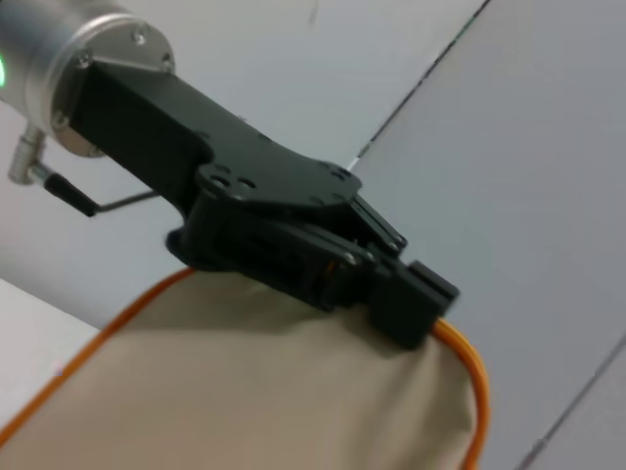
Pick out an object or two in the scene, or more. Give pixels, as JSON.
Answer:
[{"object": "beige fabric", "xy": [254, 392]}]

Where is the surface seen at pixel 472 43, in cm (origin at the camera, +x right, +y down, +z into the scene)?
(17.7, -22.2, 68.8)

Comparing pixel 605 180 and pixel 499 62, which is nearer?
pixel 605 180

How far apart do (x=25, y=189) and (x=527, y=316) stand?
0.479m

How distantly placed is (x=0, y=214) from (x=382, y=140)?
41.6cm

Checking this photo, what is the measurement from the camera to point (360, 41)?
672 millimetres

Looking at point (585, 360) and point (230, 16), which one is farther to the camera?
point (230, 16)

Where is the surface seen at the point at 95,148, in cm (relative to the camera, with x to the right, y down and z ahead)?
(-7.6, -3.0, 20.4)

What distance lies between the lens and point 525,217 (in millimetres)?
557

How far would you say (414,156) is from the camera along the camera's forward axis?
672 millimetres

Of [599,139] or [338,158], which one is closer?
[599,139]

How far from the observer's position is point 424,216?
628 mm

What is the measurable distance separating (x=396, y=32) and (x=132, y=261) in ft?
1.297

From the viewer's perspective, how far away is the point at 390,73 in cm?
70.5

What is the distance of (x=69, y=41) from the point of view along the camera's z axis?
0.181 metres

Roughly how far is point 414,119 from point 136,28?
0.526m

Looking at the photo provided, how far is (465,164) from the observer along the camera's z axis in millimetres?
626

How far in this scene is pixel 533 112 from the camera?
60.2 centimetres
